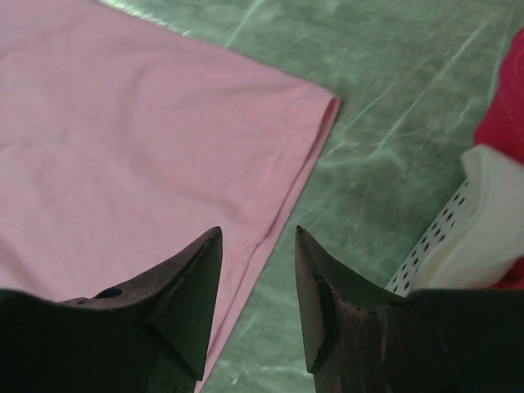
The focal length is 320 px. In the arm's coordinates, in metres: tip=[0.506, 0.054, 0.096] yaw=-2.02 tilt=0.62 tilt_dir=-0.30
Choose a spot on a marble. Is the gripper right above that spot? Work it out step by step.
Marble: at (410, 65)
Where the gripper would land: (274, 191)
Offset right in the picture ≈ 0.083 m
Offset up in the picture ≈ 0.082 m
Picture right, in the arm's axes = (cos(yaw), sin(yaw)) = (cos(-2.02), sin(-2.02)) = (-0.434, -0.901)
Picture up, in the arm's axes = (-sin(yaw), cos(yaw)) = (0.901, -0.434)
Move = offset right · picture right + offset up · picture up = 0.083 · (-0.434, -0.901) + 0.082 · (0.901, -0.434) = (0.038, -0.110) m
Target = tip + move = (0.506, 0.054) + (0.038, -0.110) = (0.544, -0.056) m
Length of the move = √(0.038² + (-0.110)²) = 0.116 m
Lined up (within 0.02 m)? 0.116 ≥ 0.02, so no
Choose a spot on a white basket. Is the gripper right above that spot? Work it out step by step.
White basket: at (457, 210)
Where the gripper would land: (274, 191)
Offset right in the picture ≈ 0.109 m
Offset up in the picture ≈ 0.000 m
Picture right, in the arm's axes = (cos(yaw), sin(yaw)) = (cos(-2.02), sin(-2.02)) = (-0.434, -0.901)
Picture up, in the arm's axes = (-sin(yaw), cos(yaw)) = (0.901, -0.434)
Move = offset right · picture right + offset up · picture up = 0.109 · (-0.434, -0.901) + 0.000 · (0.901, -0.434) = (-0.047, -0.098) m
Target = tip + move = (0.506, 0.054) + (-0.047, -0.098) = (0.459, -0.044) m
Length of the move = √((-0.047)² + (-0.098)²) = 0.109 m
Lined up (within 0.02 m)? 0.109 ≥ 0.02, so no
